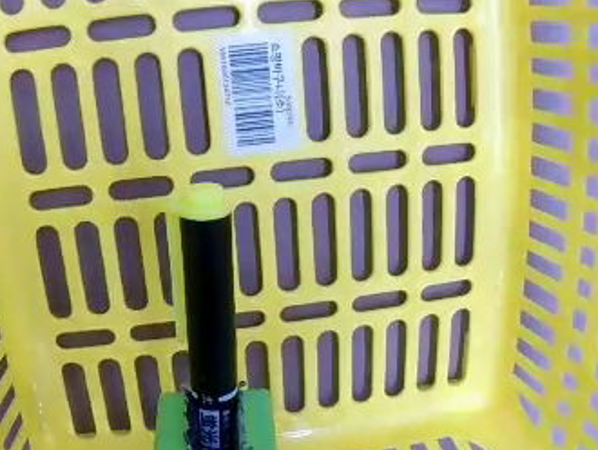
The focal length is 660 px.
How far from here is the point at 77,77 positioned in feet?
0.649

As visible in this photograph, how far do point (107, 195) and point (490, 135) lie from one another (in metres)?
0.139

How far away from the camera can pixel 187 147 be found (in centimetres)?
21.3

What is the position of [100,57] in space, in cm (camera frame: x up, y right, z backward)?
(5.4, -6.2, -19.8)

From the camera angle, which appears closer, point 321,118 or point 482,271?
point 321,118

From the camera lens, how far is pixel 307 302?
9.49 inches

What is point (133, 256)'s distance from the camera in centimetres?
22.1

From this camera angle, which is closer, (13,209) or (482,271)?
(13,209)

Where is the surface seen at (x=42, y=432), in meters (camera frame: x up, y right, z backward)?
(-0.080, -0.096, -0.229)

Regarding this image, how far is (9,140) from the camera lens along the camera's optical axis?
19.9 centimetres

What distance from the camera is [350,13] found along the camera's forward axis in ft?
0.703

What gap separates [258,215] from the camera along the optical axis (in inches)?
8.85

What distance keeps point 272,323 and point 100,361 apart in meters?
0.065

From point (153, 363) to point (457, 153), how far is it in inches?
5.40

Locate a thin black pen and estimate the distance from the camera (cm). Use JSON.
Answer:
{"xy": [207, 371], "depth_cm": 12.5}

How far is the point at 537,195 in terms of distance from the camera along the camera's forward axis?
0.227m

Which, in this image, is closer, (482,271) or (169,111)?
(169,111)

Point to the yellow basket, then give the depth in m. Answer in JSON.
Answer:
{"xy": [232, 62], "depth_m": 0.208}

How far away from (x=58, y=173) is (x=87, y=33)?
0.155ft
